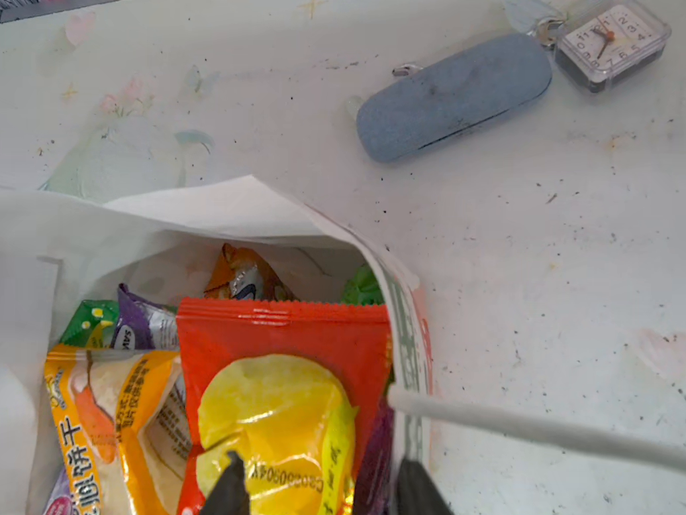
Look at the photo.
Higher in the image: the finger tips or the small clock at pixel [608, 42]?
The small clock at pixel [608, 42] is higher in the image.

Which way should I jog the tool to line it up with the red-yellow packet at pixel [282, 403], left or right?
My answer: left.

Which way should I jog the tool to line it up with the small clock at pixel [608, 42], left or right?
My answer: right.

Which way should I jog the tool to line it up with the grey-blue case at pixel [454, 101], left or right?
My answer: right.

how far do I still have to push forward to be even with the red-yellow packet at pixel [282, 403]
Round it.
4 cm more.

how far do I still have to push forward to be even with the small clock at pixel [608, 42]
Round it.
Something like 30 cm.

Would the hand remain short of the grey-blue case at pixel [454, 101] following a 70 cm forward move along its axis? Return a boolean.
false

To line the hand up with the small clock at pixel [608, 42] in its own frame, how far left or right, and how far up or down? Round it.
The gripper should go 23 cm right and 6 cm up.

